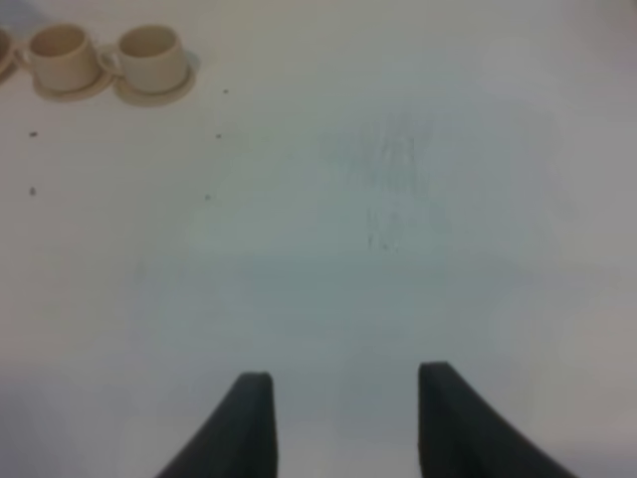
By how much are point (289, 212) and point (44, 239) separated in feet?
0.557

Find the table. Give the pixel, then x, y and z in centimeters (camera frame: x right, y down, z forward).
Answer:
[398,198], at (5.7, -2.9, 43.5)

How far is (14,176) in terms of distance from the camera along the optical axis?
0.460 metres

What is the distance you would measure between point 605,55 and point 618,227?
8.02 inches

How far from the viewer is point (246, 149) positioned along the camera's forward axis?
0.474 meters

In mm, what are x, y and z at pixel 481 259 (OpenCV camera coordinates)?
(106, 13, 396)

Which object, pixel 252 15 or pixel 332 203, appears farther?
pixel 252 15

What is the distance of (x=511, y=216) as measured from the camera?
0.419 metres

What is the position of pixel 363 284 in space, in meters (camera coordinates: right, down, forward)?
(0.029, 0.029, 0.388)

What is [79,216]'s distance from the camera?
0.433 metres

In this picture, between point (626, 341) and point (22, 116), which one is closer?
point (626, 341)

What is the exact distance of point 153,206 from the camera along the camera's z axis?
437 millimetres

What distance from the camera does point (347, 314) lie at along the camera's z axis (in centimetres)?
37.3

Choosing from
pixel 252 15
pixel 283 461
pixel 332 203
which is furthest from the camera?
pixel 252 15

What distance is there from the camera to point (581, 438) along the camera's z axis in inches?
4.38

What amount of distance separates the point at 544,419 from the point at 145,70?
39.1 cm

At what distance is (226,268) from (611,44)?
1.314 feet

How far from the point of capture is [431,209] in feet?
1.399
